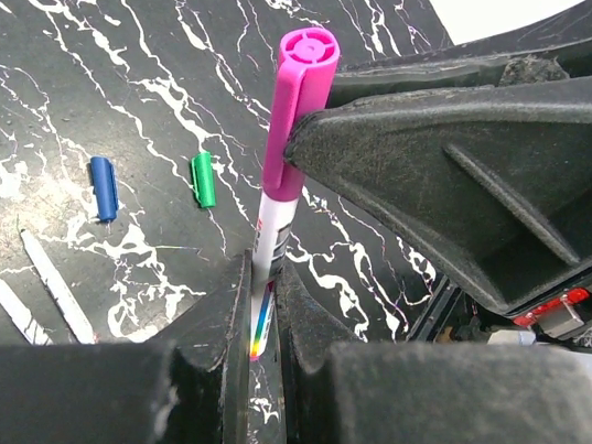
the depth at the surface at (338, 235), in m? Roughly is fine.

About 0.40 m.

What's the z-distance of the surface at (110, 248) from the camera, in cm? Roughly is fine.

About 28 cm.

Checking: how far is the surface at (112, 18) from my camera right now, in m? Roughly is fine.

About 0.30 m.

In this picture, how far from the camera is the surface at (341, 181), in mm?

About 102 mm.

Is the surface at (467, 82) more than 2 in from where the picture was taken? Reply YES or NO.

YES.

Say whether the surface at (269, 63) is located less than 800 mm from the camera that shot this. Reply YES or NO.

YES.

